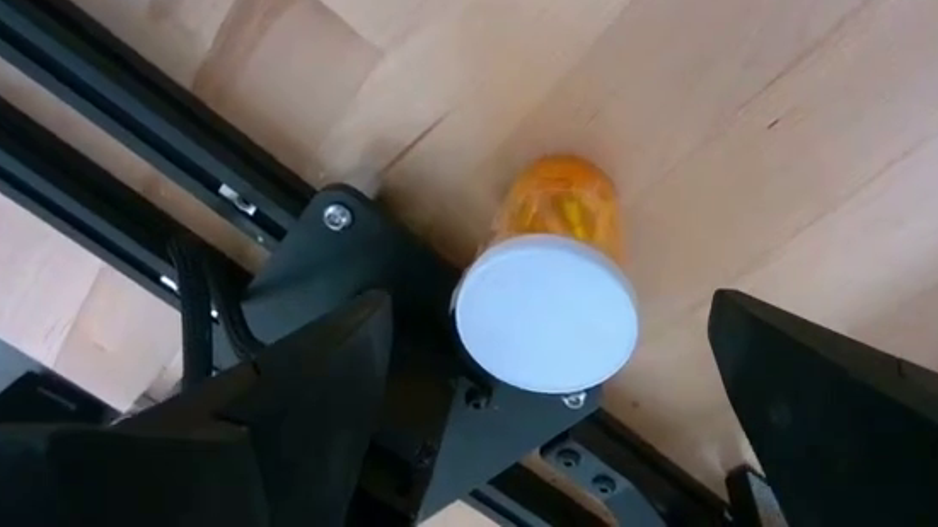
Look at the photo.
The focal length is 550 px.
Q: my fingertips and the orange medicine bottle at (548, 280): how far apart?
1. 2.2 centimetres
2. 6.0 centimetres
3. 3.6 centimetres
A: 1
